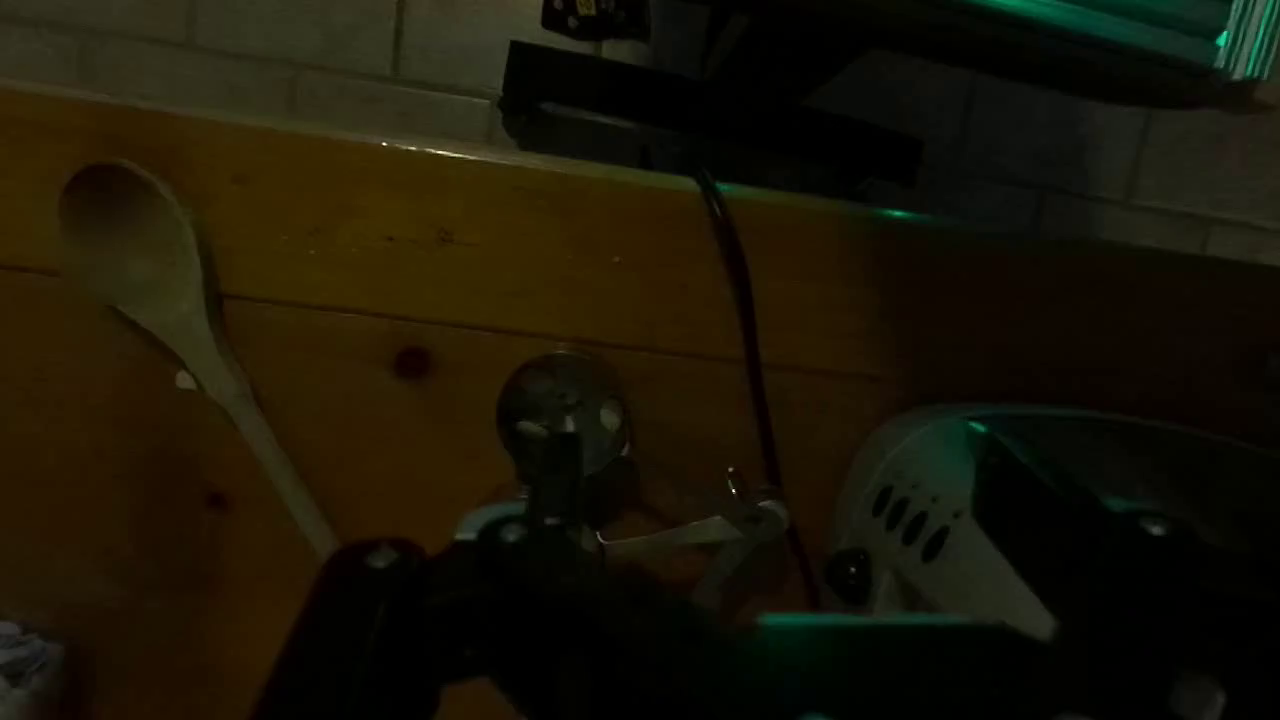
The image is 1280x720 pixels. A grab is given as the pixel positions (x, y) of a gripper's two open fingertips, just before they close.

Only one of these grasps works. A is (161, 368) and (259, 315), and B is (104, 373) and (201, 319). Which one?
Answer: A

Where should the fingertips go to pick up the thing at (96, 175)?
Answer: [[191, 386], [259, 339]]

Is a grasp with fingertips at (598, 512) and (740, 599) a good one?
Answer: Yes

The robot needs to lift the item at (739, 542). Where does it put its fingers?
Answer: [[643, 475], [763, 568]]

